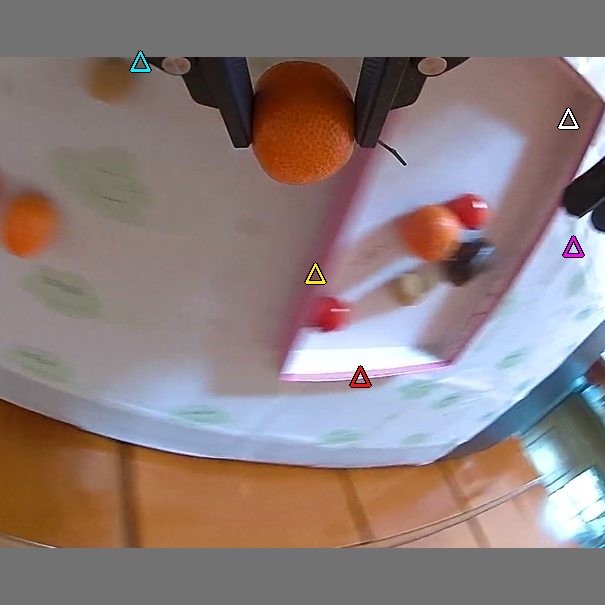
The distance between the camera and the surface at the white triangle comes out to 22.9 centimeters.
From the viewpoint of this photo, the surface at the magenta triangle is 36.1 centimeters away.
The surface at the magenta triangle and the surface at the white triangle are 18.6 centimeters apart.
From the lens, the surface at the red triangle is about 33.6 centimeters away.
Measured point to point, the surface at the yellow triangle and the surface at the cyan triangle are 17.2 centimeters apart.
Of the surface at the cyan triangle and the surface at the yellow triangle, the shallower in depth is the surface at the cyan triangle.
